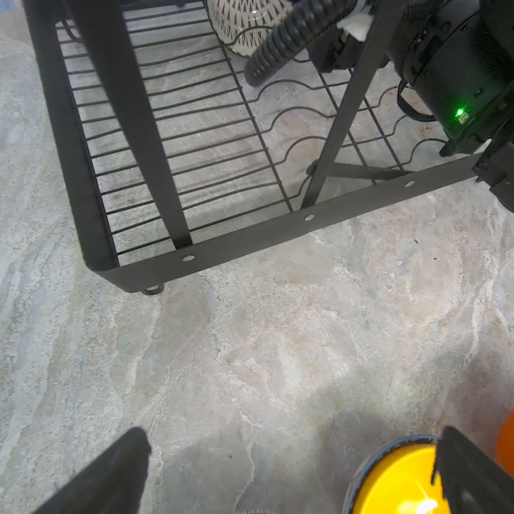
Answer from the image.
Input: in the photo, which way should the gripper shift sideways to get out of the way of the black dish rack @ (x=212, y=194)?
Output: Right
Input: Comparing the yellow bowl @ (x=393, y=500) with the orange bowl @ (x=508, y=443), which one lies closer to the fingertips of the gripper?
Output: The yellow bowl
Input: vertically in the picture, does the orange bowl @ (x=508, y=443) go down or up to reach the black dish rack @ (x=212, y=194)?
Output: Up
Input: Does the yellow bowl @ (x=393, y=500) lie farther from the camera than the black dish rack @ (x=212, y=194), or closer to it?
Output: Closer
